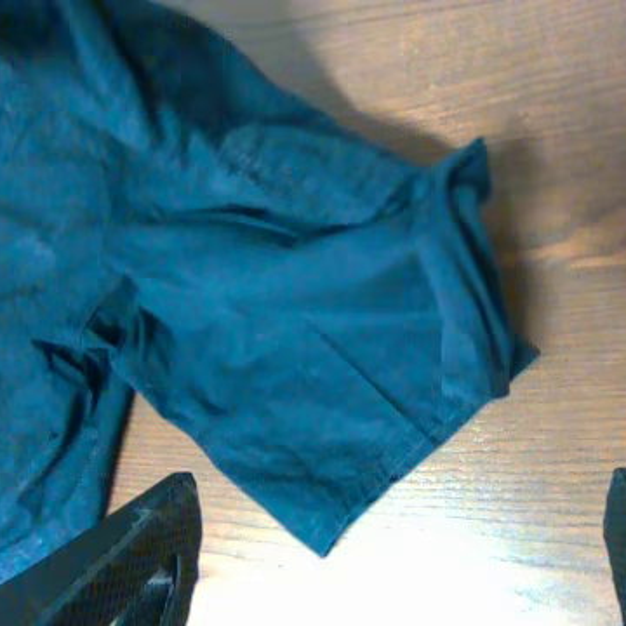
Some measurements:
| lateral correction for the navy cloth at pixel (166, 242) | left |
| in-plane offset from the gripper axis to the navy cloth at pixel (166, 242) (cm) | left by 15.5, then down by 4.2 |
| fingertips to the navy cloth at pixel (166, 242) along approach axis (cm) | 28.3 |
